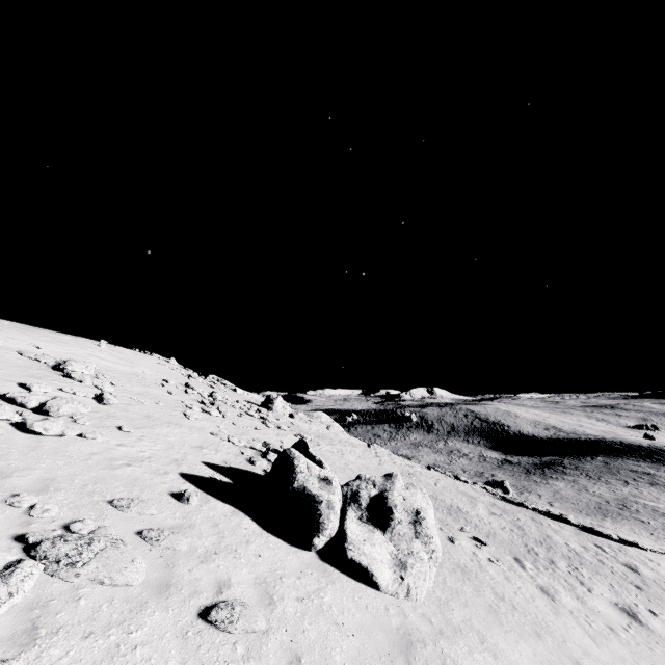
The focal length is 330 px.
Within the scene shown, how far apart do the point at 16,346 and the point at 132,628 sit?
20.4m

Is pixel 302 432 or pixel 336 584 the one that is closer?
pixel 336 584

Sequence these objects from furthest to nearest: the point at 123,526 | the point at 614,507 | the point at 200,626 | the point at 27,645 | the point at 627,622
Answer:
the point at 614,507
the point at 627,622
the point at 123,526
the point at 200,626
the point at 27,645

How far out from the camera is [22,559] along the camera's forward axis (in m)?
5.86

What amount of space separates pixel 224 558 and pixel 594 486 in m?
62.2

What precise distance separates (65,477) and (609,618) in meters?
18.6

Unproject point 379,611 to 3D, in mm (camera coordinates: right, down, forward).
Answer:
(1165, 6876, 8195)

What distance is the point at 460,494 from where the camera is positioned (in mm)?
24234

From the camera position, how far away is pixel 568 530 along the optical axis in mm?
20672

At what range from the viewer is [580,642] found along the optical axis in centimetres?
988

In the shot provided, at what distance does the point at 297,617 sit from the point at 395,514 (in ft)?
16.0

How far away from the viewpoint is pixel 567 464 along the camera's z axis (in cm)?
6669

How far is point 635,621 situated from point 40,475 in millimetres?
20202

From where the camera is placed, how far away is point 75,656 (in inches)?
194

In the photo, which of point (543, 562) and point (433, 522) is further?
point (543, 562)

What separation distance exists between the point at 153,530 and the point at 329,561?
4.90 meters

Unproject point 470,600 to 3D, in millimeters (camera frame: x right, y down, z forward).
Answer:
(4260, 8279, 10289)

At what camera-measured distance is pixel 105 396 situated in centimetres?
1577

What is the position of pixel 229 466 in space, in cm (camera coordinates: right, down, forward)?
(-445, 575, 1431)

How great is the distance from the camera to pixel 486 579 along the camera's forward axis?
12.1 m

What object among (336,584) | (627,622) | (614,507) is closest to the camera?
(336,584)

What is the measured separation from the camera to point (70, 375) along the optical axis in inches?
669

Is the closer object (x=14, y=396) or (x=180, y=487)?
(x=180, y=487)
